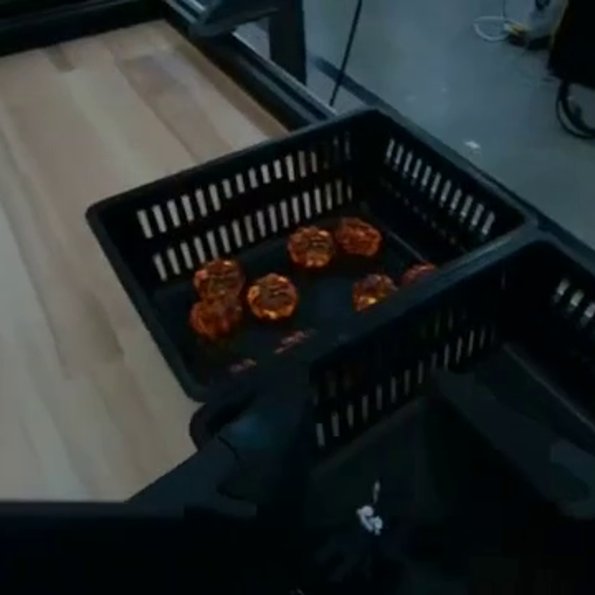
How far is the orange bin at (295, 283) from the end of the gripper fingers in mm? Number only.
Answer: 155
